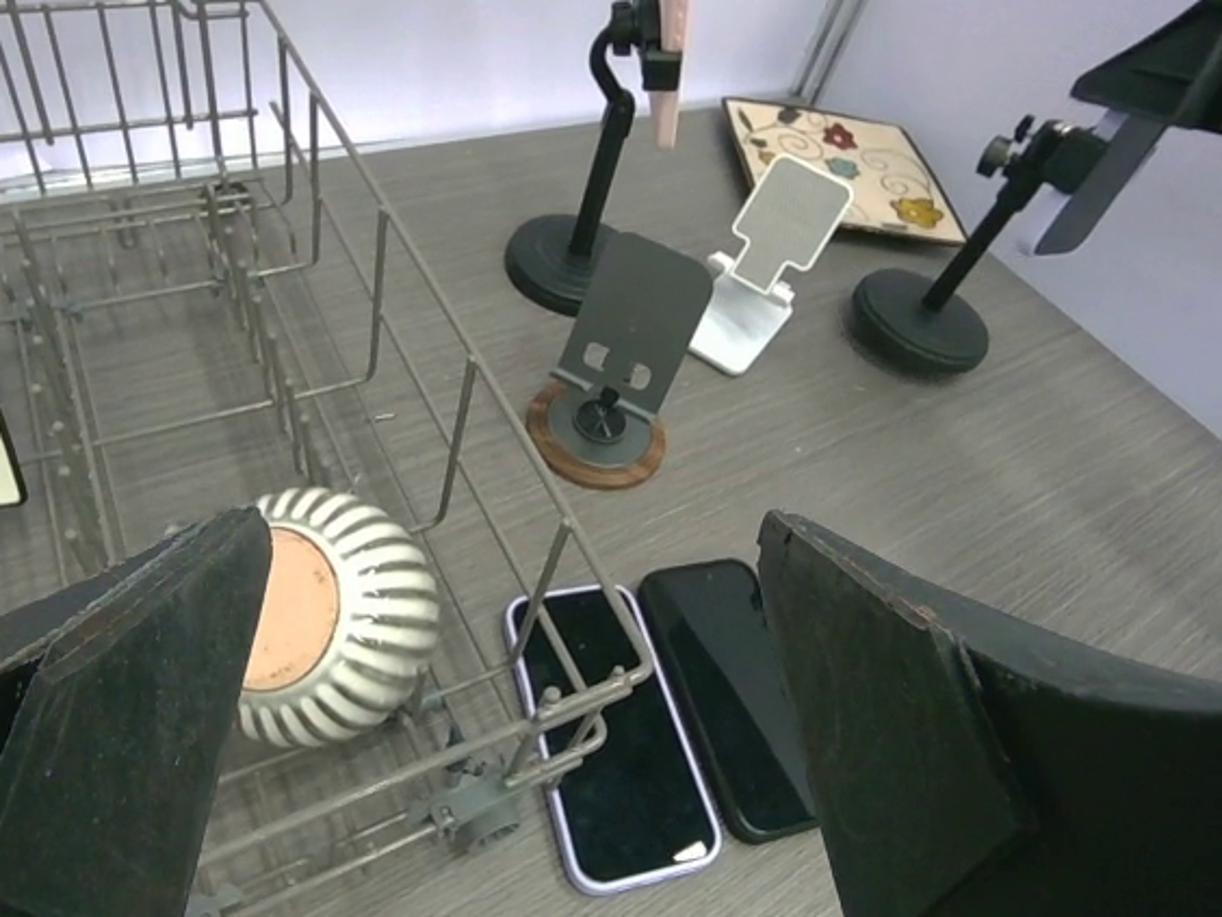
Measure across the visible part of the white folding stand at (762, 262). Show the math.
Real size ~ 15.7 cm
Edge pixels: (708, 363), (813, 168)
Size in the image = sqrt((813 - 708)**2 + (363 - 168)**2) = 221 px
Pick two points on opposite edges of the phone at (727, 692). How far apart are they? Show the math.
Real size ~ 14.8 cm
Edge pixels: (691, 566), (769, 839)
Size in the image = sqrt((769 - 691)**2 + (839 - 566)**2) = 284 px
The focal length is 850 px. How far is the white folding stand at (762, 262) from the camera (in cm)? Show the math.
Distance = focal length * real size / size in the image = 850 * 15.7 / 221 = 60.4 cm
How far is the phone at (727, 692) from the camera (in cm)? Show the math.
Distance = focal length * real size / size in the image = 850 * 14.8 / 284 = 44.3 cm
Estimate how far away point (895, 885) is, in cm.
9.5
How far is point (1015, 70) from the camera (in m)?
0.798
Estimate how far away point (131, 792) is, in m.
0.097
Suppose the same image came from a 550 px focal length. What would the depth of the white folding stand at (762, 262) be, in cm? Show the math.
Distance = focal length * real size / size in the image = 550 * 15.7 / 221 = 39.1 cm
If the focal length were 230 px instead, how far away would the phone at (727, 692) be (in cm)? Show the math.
Distance = focal length * real size / size in the image = 230 * 14.8 / 284 = 12.0 cm
